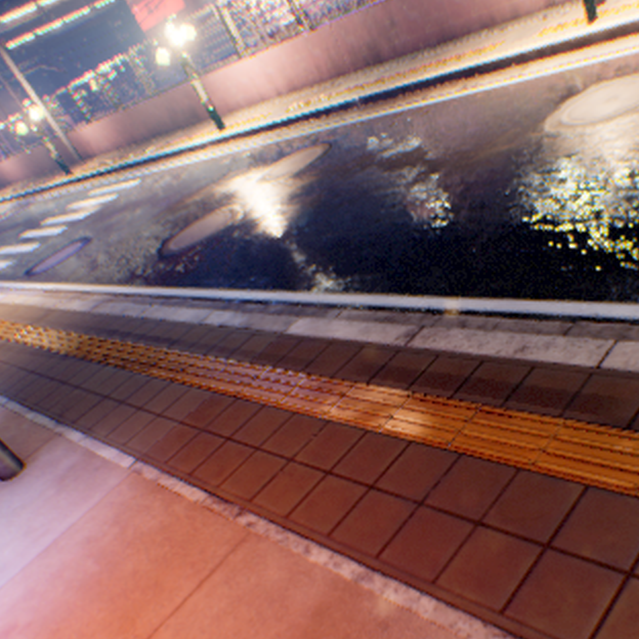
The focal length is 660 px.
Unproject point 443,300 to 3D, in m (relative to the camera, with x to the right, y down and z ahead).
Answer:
(0.95, -0.13, 4.95)

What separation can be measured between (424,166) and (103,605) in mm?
6145

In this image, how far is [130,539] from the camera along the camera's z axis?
381cm

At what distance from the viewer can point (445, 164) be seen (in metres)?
7.74

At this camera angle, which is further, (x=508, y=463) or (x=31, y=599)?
(x=31, y=599)

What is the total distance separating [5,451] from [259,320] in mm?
2172

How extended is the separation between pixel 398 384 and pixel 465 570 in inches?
61.0

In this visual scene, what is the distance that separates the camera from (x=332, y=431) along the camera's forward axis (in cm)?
374

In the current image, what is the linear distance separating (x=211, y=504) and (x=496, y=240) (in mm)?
3149

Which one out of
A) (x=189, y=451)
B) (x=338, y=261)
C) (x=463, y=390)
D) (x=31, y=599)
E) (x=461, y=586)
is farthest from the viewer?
(x=338, y=261)

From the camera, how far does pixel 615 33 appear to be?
8609 millimetres

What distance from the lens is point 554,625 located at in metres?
2.01

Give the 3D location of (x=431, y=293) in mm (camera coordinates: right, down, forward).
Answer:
(887, -181, 5134)

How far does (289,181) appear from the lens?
10677 millimetres

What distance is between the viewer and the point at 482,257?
5.25 metres

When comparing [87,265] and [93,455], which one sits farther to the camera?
[87,265]

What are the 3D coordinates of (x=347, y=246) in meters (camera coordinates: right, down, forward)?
(0.32, -0.70, 6.97)

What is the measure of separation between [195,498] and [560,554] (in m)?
2.27

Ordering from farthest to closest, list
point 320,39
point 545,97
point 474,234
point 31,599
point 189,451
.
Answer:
1. point 320,39
2. point 545,97
3. point 474,234
4. point 189,451
5. point 31,599

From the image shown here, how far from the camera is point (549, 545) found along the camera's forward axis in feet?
7.55

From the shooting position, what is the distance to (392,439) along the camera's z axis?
339 cm

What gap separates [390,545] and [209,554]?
107cm
